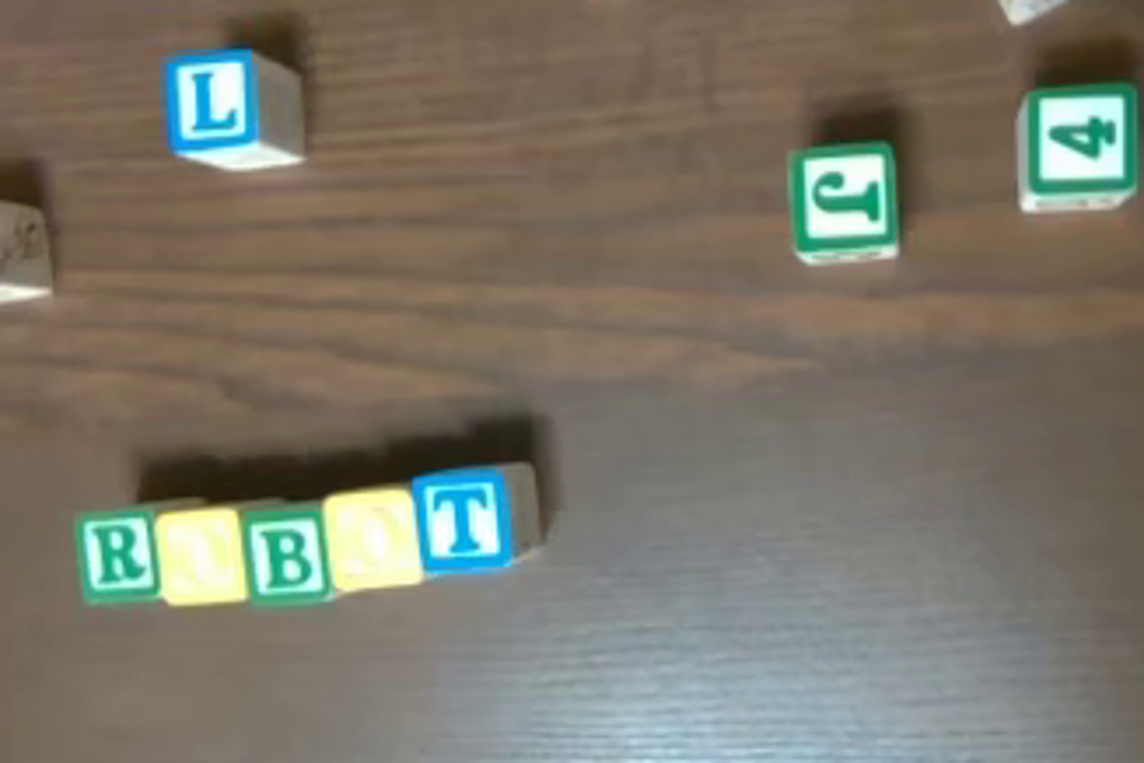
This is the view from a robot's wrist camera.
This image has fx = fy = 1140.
- What's the actual width across the yellow cube near (372,516)? Answer in a sentence.
- My estimate is 0.029 m.
- depth of the yellow cube near (372,516)
Tell me briefly.
- Depth: 0.357 m.
